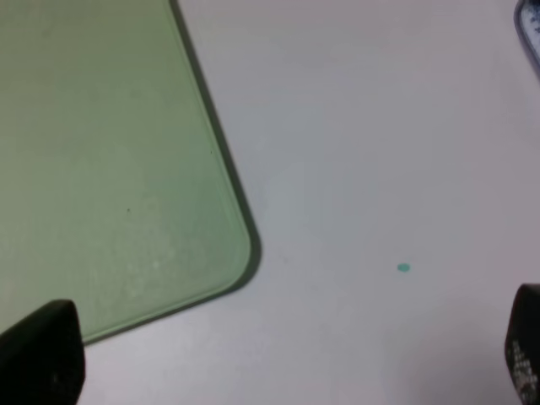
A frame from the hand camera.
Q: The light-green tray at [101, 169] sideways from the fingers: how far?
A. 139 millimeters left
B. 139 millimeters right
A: A. 139 millimeters left
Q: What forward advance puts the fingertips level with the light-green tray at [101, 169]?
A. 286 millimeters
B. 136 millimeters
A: A. 286 millimeters
